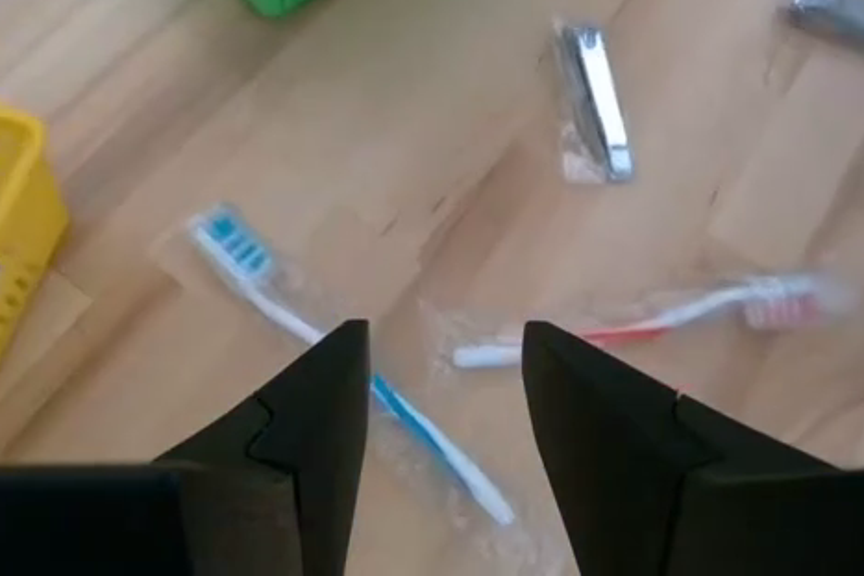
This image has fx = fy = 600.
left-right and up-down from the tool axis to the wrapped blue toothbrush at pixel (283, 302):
5cm to the left, 5cm down
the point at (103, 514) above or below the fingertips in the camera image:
below
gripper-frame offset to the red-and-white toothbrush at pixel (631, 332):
9cm to the right, 6cm down, 12cm forward
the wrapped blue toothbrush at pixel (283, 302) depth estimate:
24cm
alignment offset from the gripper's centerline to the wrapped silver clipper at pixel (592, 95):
8cm to the right, 3cm up
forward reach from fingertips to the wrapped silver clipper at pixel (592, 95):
19cm
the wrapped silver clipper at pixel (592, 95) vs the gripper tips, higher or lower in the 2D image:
higher
